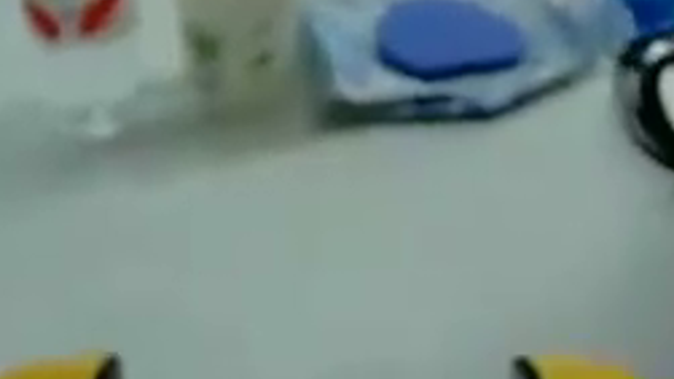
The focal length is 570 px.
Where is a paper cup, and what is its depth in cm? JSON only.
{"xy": [240, 12], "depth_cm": 25.6}
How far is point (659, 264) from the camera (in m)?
0.247
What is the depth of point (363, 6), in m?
0.365
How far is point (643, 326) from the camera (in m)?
0.219
